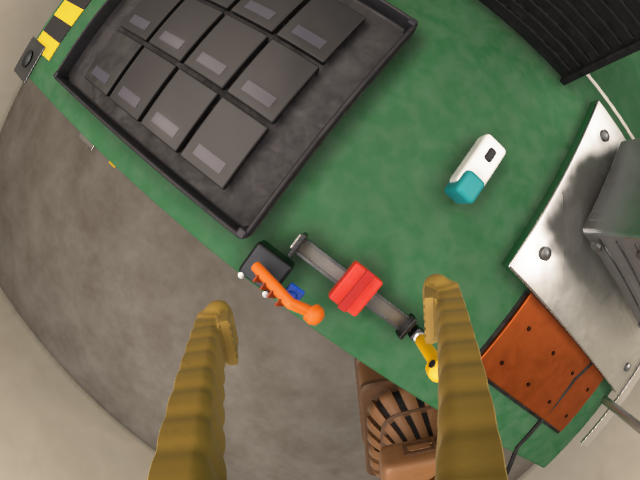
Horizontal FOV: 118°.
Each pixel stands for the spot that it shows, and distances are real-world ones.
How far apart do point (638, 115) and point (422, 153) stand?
2.566ft

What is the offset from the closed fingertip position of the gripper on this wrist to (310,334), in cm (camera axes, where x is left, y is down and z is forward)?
(5.2, 39.7, 121.4)

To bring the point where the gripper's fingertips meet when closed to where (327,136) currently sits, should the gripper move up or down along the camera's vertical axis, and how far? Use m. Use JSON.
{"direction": "up", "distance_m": 0.249}

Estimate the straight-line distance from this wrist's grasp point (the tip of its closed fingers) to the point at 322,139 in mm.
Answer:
386

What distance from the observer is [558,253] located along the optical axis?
0.54 meters

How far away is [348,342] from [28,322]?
2.42m

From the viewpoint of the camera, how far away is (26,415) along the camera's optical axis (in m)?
1.03

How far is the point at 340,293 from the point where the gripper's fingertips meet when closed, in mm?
321

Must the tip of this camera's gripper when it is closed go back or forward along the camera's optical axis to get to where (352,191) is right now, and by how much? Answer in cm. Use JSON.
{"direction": "forward", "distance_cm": 34.8}

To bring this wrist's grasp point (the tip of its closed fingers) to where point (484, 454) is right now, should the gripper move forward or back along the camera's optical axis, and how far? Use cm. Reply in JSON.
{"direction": "back", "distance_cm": 17.0}

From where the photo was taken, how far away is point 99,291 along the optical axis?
1459 millimetres

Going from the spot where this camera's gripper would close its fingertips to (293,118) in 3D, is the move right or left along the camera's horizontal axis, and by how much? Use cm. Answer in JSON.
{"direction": "left", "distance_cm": 5.6}

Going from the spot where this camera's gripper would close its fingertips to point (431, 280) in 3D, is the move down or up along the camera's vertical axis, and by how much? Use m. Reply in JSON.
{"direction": "up", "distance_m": 0.027}

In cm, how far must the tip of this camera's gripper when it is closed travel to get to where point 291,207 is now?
37.8

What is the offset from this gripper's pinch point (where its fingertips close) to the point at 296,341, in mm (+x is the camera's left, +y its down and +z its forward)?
(120, 436, 1220)

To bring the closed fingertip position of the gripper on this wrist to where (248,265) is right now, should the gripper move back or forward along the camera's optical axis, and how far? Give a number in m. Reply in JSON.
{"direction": "forward", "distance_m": 0.317}

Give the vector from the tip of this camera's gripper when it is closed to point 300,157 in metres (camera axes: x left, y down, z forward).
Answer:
(0.040, -0.198, 0.296)

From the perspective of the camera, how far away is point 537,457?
640 millimetres

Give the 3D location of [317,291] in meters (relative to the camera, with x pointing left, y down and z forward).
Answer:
(0.005, 0.100, 0.597)

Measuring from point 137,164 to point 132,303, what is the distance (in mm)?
1192
